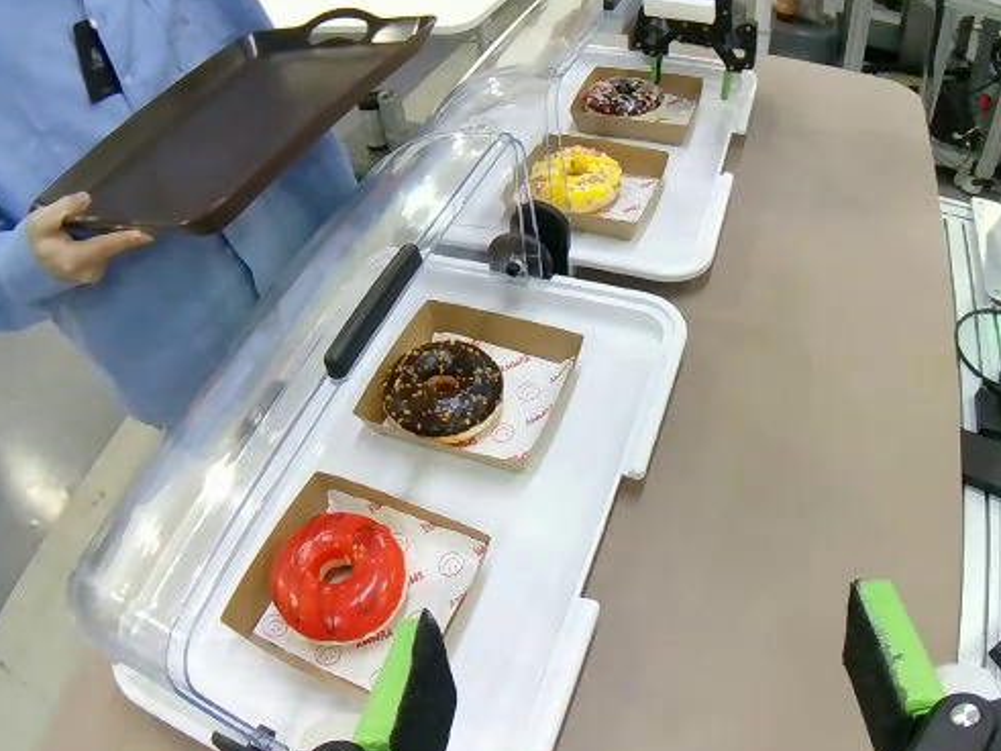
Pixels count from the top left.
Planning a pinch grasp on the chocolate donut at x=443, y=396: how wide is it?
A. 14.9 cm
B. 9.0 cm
B.
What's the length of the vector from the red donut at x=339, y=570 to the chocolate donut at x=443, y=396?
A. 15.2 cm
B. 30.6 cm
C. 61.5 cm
A.
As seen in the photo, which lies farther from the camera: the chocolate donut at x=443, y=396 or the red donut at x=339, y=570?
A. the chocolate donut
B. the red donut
A.
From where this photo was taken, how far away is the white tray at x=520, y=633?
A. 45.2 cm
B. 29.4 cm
A.
